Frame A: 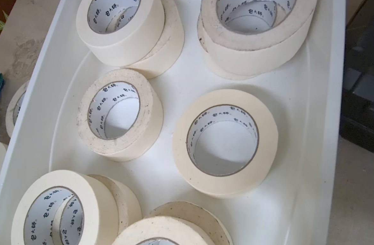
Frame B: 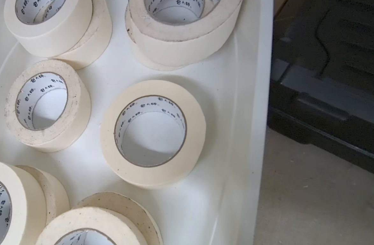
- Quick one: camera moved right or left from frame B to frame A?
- left
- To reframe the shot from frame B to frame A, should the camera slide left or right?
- left
